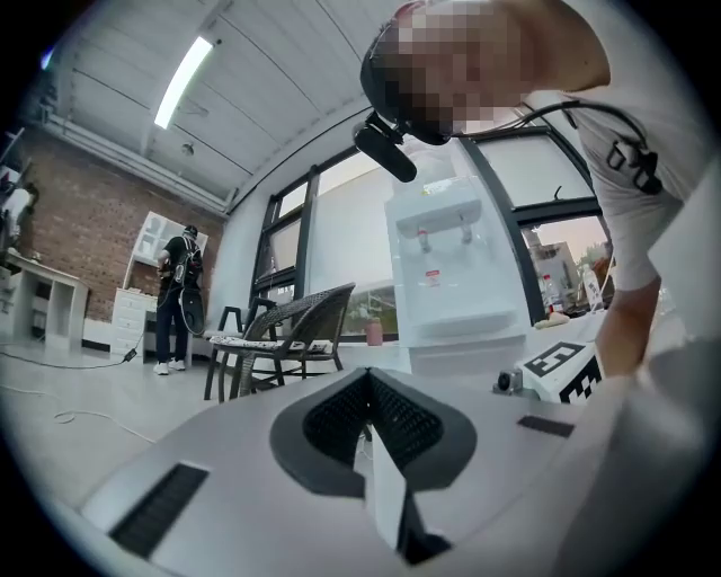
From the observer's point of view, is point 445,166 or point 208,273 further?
point 208,273

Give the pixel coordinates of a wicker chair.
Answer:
[294, 320]

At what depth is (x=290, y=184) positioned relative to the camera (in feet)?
7.012

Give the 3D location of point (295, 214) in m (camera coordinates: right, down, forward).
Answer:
(-0.795, -0.858, 1.837)

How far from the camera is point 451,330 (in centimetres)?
33.1

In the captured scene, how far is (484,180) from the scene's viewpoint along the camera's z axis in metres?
0.878

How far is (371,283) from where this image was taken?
4.011 ft

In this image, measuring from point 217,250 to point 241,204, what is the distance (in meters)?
0.872

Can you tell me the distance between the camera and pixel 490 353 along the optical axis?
0.336 metres

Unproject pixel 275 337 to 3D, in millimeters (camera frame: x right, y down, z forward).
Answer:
(-464, 265, 821)

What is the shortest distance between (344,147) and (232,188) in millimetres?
2077

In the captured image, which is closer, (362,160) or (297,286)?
(297,286)

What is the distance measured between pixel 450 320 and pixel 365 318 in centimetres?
89.4

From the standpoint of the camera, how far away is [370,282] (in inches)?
48.49

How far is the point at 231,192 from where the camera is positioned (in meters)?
2.231

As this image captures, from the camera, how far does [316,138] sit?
62.26 inches

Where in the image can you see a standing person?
(176, 294)

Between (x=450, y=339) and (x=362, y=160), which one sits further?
(x=362, y=160)

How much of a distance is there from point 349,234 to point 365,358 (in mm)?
1039
